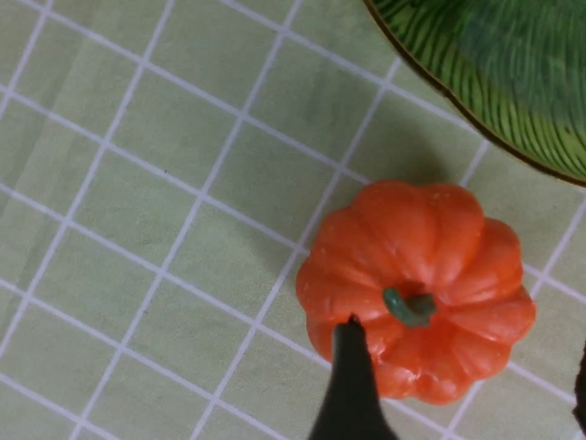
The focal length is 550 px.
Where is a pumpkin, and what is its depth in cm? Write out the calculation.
Location: (411, 269)
Edges: (322, 224), (510, 351)
Apparent size = sqrt((510 - 322)^2 + (351 - 224)^2) = 227 px
Physical size ≈ 8.0 cm
Distance = focal length * physical size / apparent size = 550 * 8.0 / 227 = 19.4 cm
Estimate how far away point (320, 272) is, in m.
0.200
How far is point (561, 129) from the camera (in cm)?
22.4
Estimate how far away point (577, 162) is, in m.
0.208
